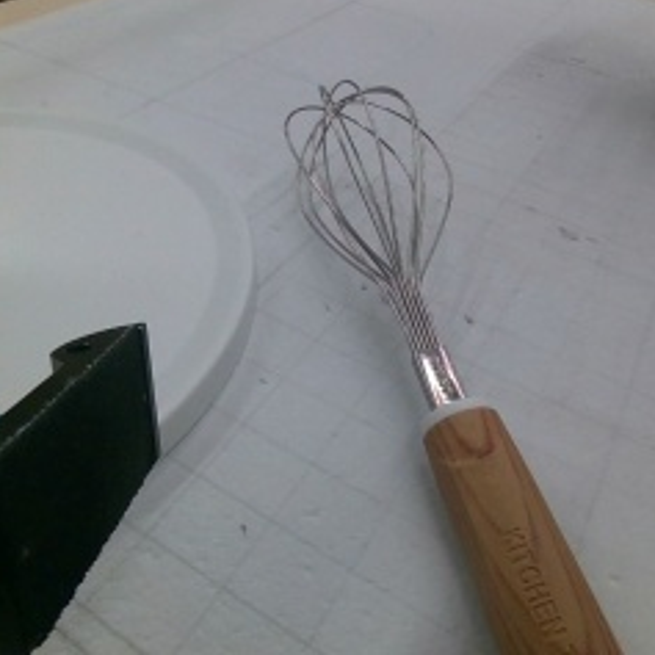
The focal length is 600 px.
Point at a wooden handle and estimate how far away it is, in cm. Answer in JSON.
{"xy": [545, 617], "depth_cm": 12.7}
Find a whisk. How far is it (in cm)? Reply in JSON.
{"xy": [374, 167], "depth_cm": 27.9}
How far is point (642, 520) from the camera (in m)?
0.162
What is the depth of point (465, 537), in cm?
14.4
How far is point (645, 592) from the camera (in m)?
0.148
